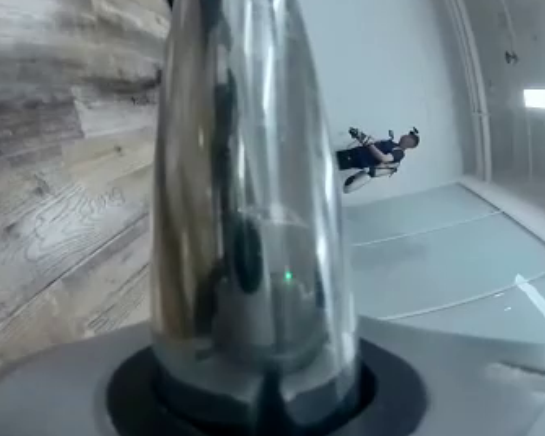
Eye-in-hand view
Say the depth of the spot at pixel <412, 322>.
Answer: Relative to the camera, the spot at pixel <412, 322> sits at a depth of 168.3 cm.
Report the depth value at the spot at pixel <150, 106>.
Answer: The depth of the spot at pixel <150, 106> is 55.8 cm.
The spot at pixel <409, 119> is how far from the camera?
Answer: The distance from the camera to the spot at pixel <409, 119> is 319.1 cm.
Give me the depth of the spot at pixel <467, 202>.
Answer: Relative to the camera, the spot at pixel <467, 202> sits at a depth of 276.8 cm.
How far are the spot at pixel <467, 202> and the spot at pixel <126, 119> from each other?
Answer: From the spot at pixel <467, 202> to the spot at pixel <126, 119> it is 365.5 cm.
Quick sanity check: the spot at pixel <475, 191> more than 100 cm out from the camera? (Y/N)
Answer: Y
